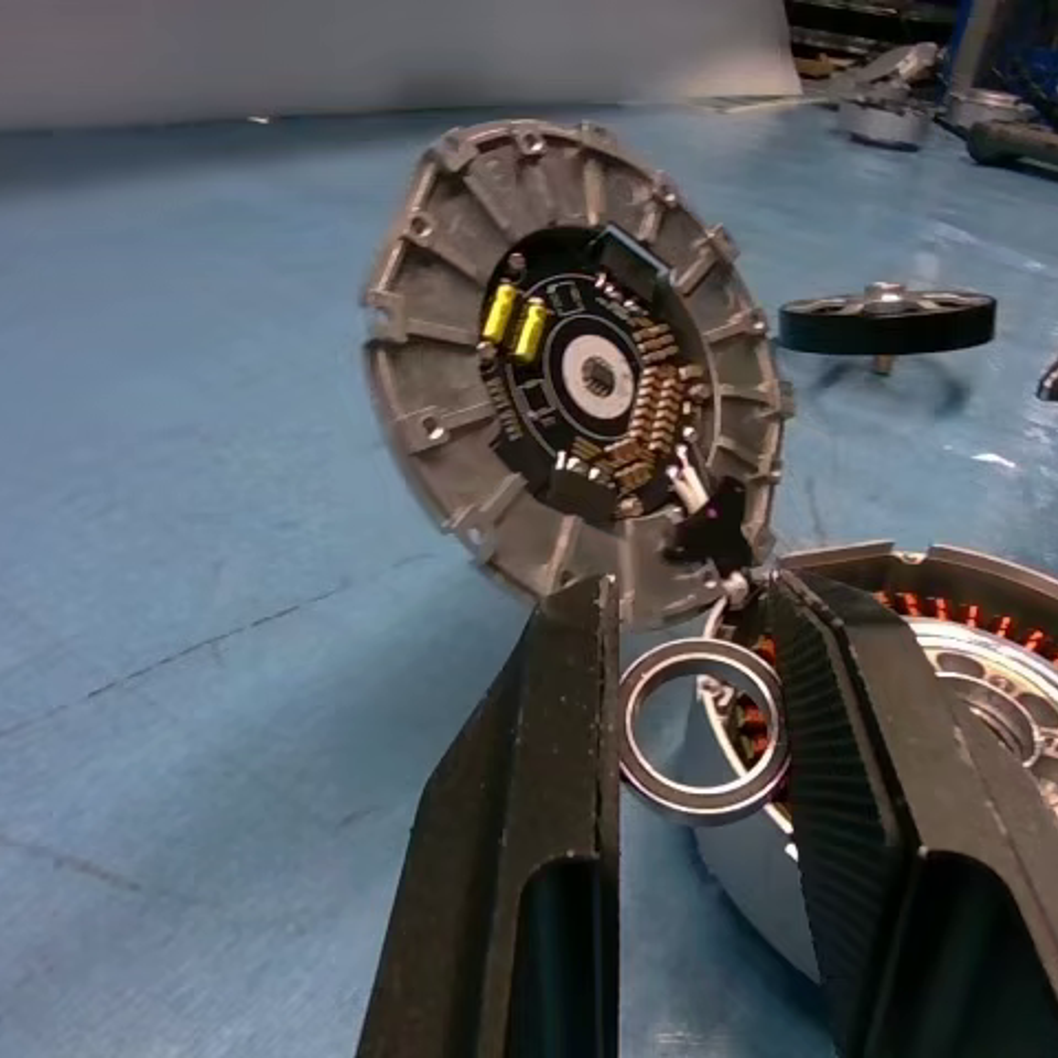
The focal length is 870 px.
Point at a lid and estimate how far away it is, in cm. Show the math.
Location: (569, 331)
Edge pixels: (495, 124), (652, 625)
Span in pixels = sqrt((652 - 495)**2 + (625 - 124)**2) = 525 px
Real span ~ 8.7 cm
Depth = focal length * real span / span in pixels = 870 * 8.7 / 525 = 14.4 cm
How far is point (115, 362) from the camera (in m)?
0.271
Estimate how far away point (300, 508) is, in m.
0.218
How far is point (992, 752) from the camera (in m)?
0.070
